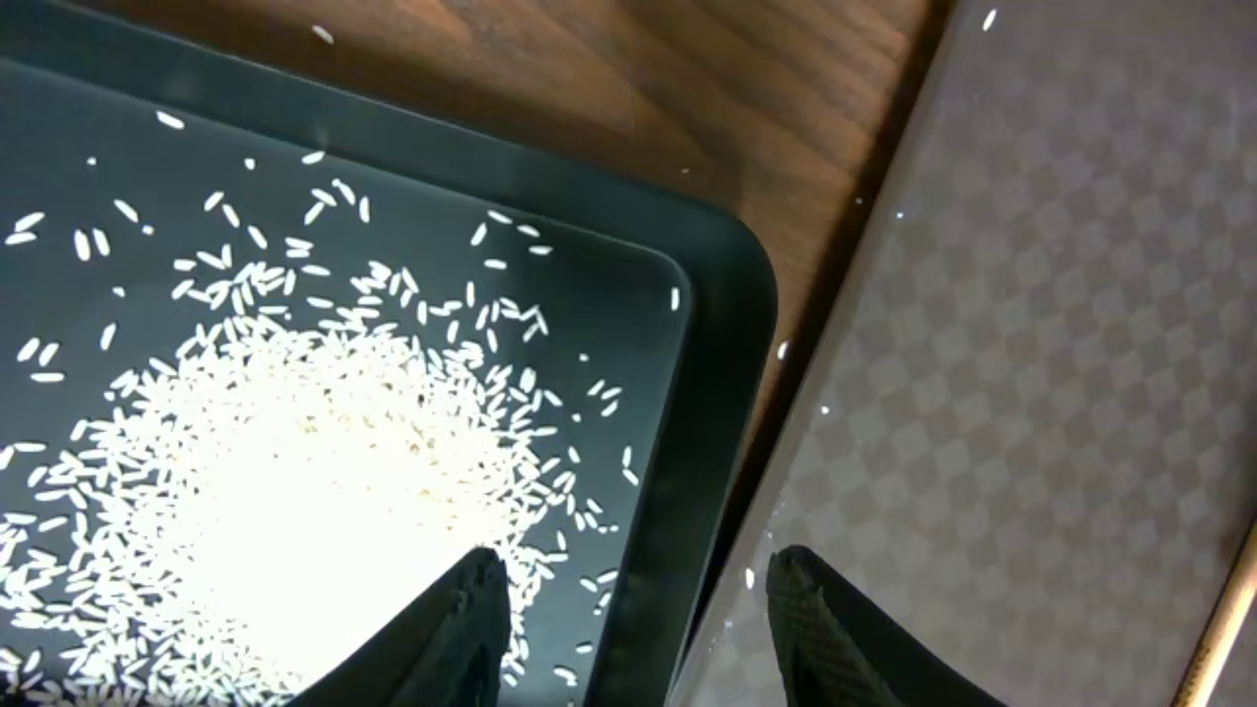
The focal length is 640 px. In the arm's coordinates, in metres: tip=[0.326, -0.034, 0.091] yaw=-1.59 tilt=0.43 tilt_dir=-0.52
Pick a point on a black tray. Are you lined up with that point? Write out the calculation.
Black tray: pixel (93, 69)
Where the gripper would land: (561, 441)
Error right in the image ≈ -0.114 m
Error up in the image ≈ 0.097 m
Image right, in the arm's axes = (cos(yaw), sin(yaw)) = (cos(-1.59), sin(-1.59)) = (-0.019, -1.000)
Image up, in the arm's axes = (-sin(yaw), cos(yaw)) = (1.000, -0.019)
Move = error right × image right + error up × image up = -0.114 × (-0.019, -1.000) + 0.097 × (1.000, -0.019) = (0.099, 0.112) m
Target = tip + move = (0.326, -0.034) + (0.099, 0.112) = (0.425, 0.078) m
Distance to move = √(0.099² + 0.112²) = 0.149 m
Lined up (within 0.02 m)? 0.149 ≥ 0.02, so no
